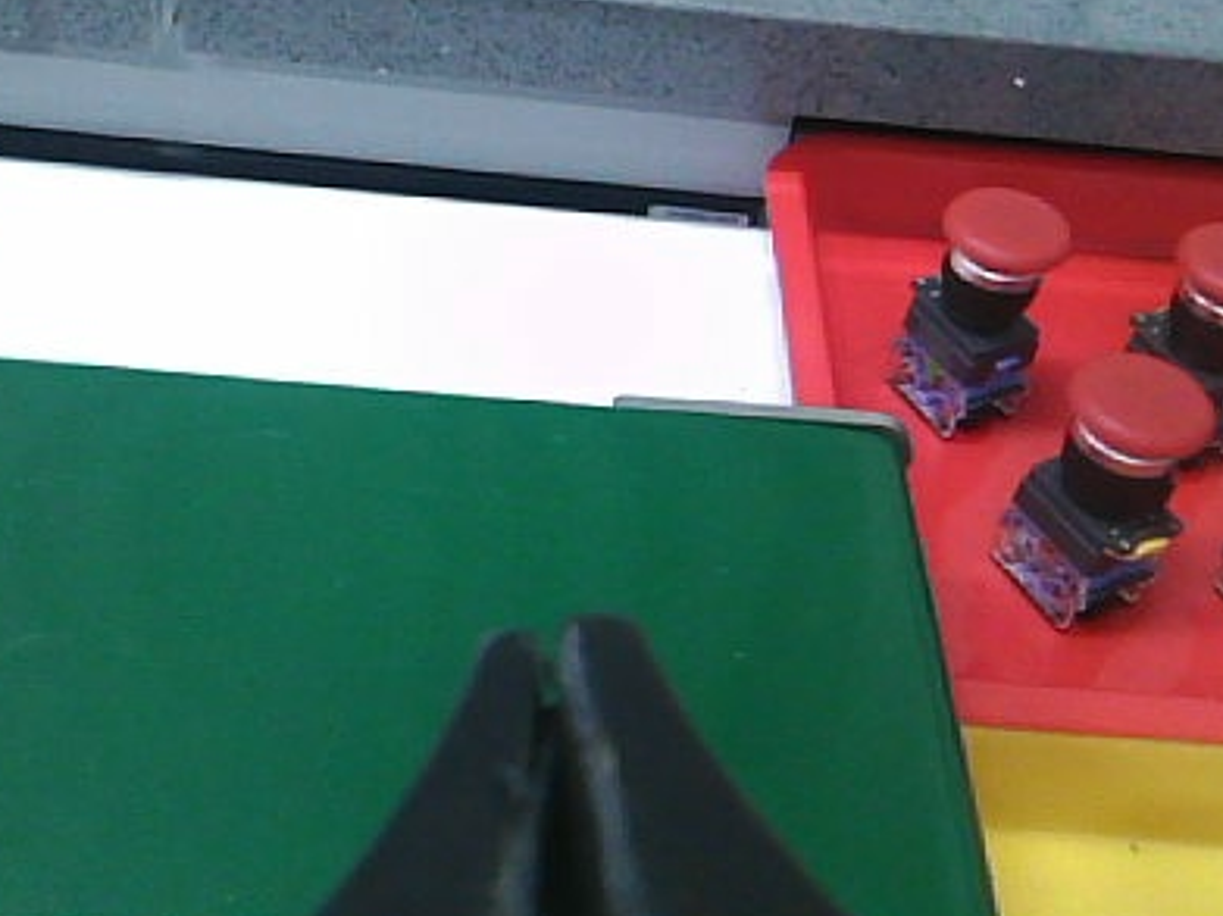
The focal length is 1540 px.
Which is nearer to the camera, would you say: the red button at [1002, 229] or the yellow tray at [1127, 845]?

the yellow tray

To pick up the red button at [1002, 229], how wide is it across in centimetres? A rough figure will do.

4 centimeters

